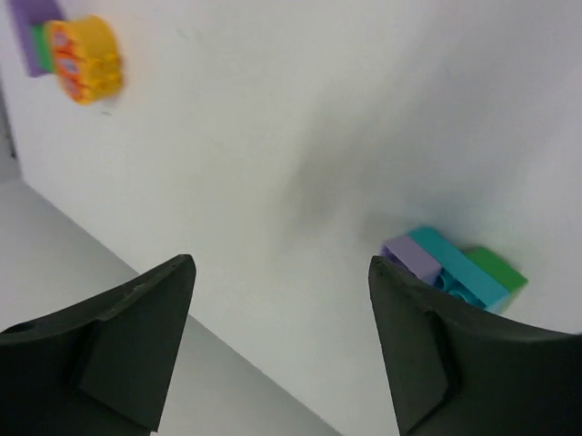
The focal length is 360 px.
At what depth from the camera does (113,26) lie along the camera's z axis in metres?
0.27

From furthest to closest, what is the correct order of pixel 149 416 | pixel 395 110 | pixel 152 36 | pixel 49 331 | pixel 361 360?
1. pixel 361 360
2. pixel 152 36
3. pixel 395 110
4. pixel 149 416
5. pixel 49 331

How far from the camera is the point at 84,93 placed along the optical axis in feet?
0.92

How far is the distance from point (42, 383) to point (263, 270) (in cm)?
28.6

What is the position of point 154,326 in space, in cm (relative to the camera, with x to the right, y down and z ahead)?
(-4.3, 3.2, 11.0)

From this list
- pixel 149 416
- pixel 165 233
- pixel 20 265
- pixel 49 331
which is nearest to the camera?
pixel 49 331

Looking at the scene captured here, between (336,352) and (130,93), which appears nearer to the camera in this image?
(130,93)

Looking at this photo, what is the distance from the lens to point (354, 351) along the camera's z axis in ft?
1.15

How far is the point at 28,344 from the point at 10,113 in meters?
0.49

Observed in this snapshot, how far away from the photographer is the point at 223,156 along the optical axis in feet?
0.95

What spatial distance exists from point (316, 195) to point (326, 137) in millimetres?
48

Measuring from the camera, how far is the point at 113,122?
33.4 centimetres

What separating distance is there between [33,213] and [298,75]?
545mm

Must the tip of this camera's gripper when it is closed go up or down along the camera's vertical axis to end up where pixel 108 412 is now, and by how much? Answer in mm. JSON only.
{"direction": "down", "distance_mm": 29}

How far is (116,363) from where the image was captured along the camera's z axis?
87 mm

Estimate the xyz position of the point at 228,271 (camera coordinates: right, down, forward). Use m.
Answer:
(-0.069, 0.051, 0.379)

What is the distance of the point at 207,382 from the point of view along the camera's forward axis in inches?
20.42

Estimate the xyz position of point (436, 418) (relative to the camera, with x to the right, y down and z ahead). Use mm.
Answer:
(33, 46, 82)

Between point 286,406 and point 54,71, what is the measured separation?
1.689 ft

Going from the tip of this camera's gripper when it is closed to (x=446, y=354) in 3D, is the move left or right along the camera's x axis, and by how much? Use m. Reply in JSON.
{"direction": "right", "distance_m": 0.038}

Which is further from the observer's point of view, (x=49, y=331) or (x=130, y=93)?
(x=130, y=93)

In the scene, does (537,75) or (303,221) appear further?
(303,221)

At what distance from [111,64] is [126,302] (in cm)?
25.4

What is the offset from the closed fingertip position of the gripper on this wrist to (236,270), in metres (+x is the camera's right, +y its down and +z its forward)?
(-0.053, 0.033, 0.220)

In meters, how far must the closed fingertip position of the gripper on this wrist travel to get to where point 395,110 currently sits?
0.12

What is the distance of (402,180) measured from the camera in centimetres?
22.4

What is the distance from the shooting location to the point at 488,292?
19.1 centimetres
